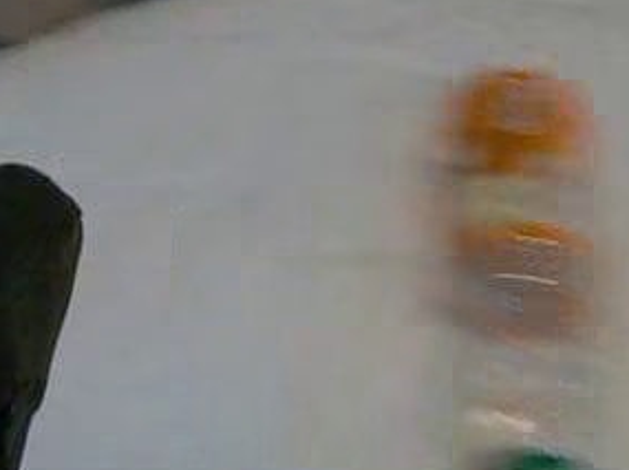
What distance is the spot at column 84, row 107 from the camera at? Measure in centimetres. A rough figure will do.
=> 41
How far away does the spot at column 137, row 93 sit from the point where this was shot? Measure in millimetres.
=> 423
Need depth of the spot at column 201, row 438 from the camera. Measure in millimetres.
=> 310
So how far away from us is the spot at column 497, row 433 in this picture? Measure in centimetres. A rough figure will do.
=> 31
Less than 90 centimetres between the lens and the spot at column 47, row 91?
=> Yes
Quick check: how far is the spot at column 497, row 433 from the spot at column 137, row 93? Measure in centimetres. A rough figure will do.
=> 23
